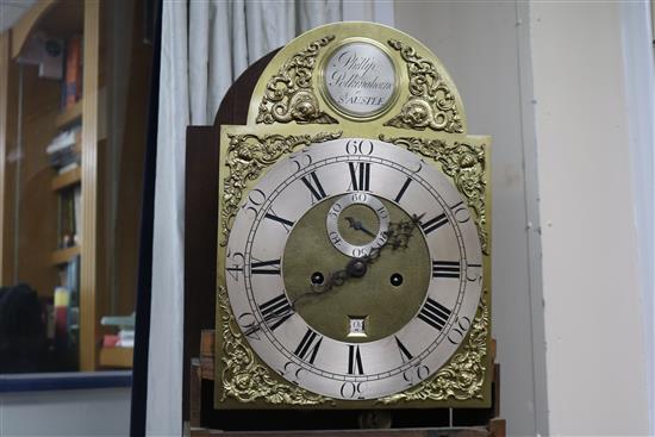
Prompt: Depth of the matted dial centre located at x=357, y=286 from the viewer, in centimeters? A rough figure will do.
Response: The matted dial centre located at x=357, y=286 sits about 150 centimeters away.

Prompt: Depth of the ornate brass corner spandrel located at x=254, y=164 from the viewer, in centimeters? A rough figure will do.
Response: The ornate brass corner spandrel located at x=254, y=164 sits about 151 centimeters away.

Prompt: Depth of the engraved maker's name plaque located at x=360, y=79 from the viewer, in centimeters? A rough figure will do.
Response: The engraved maker's name plaque located at x=360, y=79 sits about 155 centimeters away.

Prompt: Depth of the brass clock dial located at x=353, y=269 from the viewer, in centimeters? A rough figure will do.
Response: The brass clock dial located at x=353, y=269 sits about 150 centimeters away.

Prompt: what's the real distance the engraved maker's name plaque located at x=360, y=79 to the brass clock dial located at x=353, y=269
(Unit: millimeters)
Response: About 226 millimeters apart.

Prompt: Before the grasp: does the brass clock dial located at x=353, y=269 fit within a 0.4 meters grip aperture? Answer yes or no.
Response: Yes

